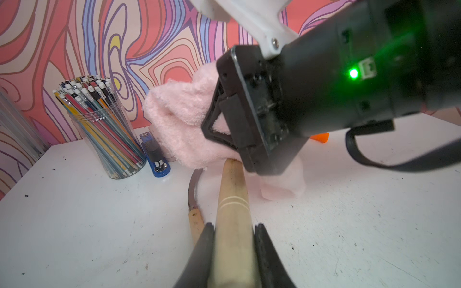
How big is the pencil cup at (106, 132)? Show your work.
Real span ≈ 16.0 cm
Edges: (91, 101), (128, 176)
Span in the image = √((128 − 91)² + (176 − 101)²) = 84 px
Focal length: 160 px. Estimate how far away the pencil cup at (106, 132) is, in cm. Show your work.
Distance = focal length × real span ÷ span in the image = 160 × 16.0 ÷ 84 = 30.5 cm
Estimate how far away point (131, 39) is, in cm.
44.8
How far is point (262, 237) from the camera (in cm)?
7.8
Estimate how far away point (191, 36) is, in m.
0.489
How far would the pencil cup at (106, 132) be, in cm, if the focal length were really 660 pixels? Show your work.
Distance = focal length × real span ÷ span in the image = 660 × 16.0 ÷ 84 = 125.7 cm
